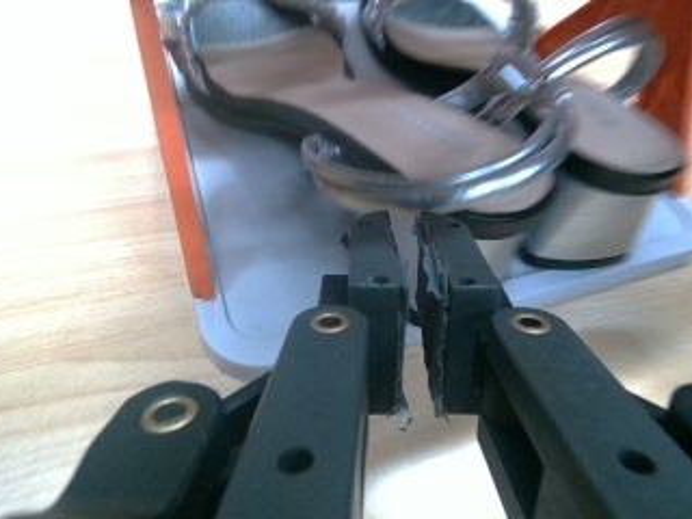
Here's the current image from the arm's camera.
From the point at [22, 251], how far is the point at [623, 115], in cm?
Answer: 23.3cm
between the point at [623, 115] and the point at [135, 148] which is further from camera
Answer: the point at [135, 148]
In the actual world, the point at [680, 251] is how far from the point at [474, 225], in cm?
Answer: About 13.8cm.
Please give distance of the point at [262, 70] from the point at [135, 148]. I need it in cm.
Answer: That's roughly 6.9cm.
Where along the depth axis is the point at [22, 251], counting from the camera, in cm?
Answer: Around 17.9cm.
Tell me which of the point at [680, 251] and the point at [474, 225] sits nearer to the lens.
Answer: The point at [474, 225] is in front.
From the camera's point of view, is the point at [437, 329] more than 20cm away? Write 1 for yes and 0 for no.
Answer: 0
